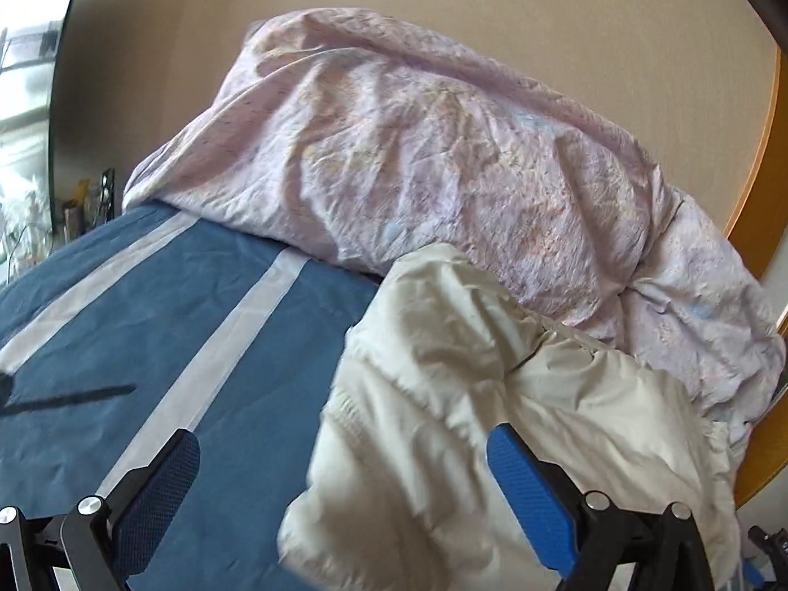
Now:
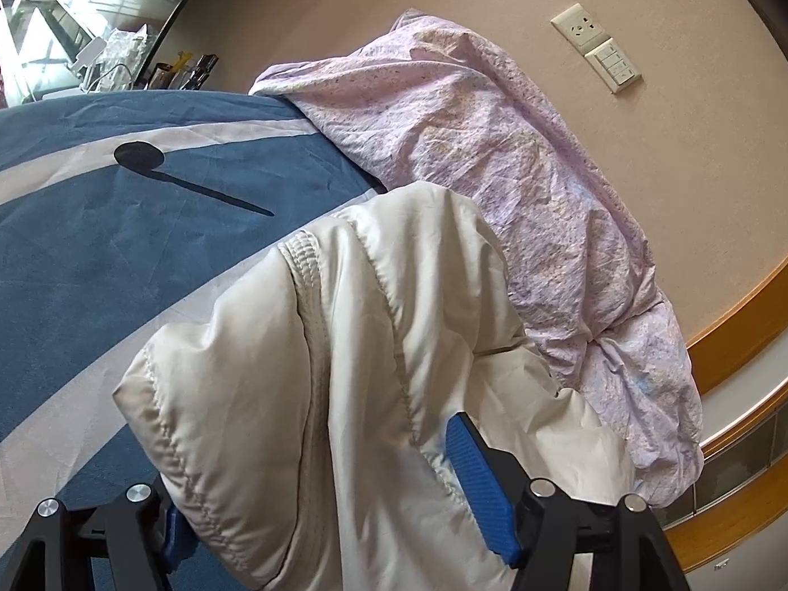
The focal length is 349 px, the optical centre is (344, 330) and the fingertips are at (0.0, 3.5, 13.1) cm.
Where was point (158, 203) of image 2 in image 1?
[17, 447]
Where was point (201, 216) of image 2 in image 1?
[56, 440]
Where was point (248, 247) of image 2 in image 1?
[107, 458]
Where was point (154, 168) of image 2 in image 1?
[7, 403]
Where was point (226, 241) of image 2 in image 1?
[84, 461]
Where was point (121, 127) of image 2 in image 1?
out of view
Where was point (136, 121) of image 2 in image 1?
out of view
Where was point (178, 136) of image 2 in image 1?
[26, 341]
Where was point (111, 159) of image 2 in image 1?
out of view
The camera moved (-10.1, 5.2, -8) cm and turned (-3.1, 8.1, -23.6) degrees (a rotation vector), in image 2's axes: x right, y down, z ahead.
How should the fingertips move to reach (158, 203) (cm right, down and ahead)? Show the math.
Match in image 1: (17, 447)
Lens distortion: too large to triangulate
Depth ≈ 17.3 cm
Right of the camera ≈ -10.8 cm
Down from the camera ≈ -7.4 cm
Offset = (right, down, depth) - fingertips = (-10.8, -7.4, 17.3) - (0.0, 3.5, 13.1) = (-10.8, -10.9, 4.2) cm
Between the fingers? no
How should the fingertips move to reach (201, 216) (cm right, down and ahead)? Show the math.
Match in image 1: (56, 440)
Lens distortion: too large to triangulate
Depth ≈ 19.3 cm
Right of the camera ≈ -8.7 cm
Down from the camera ≈ -7.0 cm
Offset = (right, down, depth) - fingertips = (-8.7, -7.0, 19.3) - (0.0, 3.5, 13.1) = (-8.7, -10.5, 6.2) cm
Between the fingers? no
